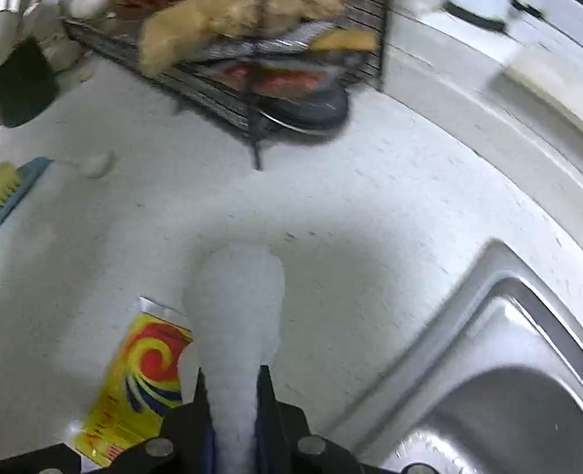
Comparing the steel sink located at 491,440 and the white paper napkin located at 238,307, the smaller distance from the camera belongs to the white paper napkin.
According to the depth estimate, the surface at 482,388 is 6.2 inches from the camera.
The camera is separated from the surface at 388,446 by 5.4 inches.
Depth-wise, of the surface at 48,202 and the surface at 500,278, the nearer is the surface at 500,278.
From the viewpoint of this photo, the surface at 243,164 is 8.9 inches away.
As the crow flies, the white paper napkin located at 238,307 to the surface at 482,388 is 5.6 inches.
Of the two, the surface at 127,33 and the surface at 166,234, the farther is the surface at 127,33.
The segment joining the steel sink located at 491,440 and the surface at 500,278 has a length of 3.6 inches.
